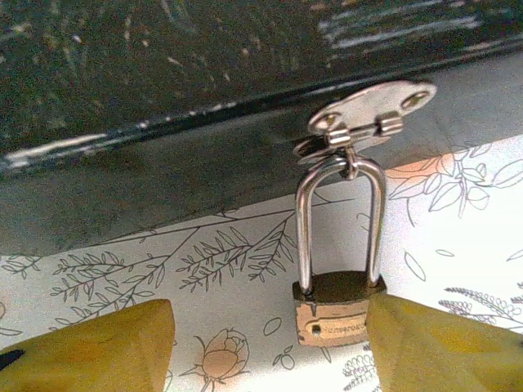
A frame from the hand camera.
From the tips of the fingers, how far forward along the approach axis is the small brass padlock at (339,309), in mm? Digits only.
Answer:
6
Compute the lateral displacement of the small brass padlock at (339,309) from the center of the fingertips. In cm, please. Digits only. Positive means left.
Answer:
-2.2
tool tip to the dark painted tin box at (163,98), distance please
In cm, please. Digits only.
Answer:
6.9
